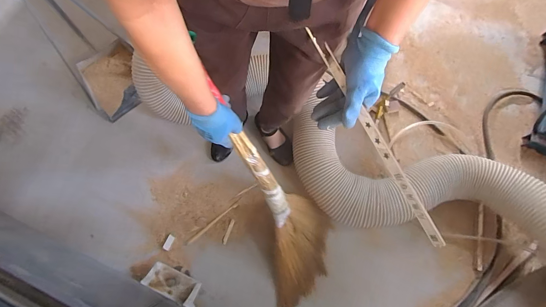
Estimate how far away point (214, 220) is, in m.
1.115
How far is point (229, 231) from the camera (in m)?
1.111
